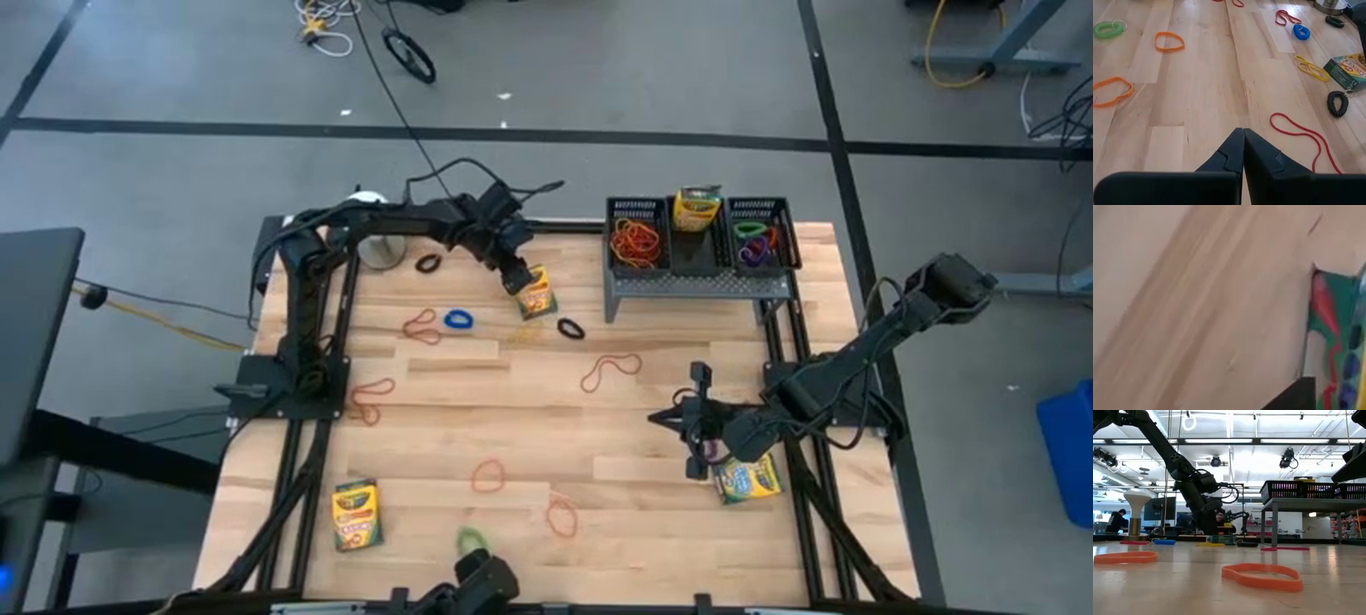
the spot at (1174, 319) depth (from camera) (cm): 12.3
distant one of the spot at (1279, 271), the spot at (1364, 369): spot at (1279, 271)
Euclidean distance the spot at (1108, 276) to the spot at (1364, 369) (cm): 7.6
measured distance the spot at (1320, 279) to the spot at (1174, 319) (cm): 4.4
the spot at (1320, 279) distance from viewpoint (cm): 12.1
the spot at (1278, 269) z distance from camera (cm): 12.6
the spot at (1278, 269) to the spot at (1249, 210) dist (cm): 2.0
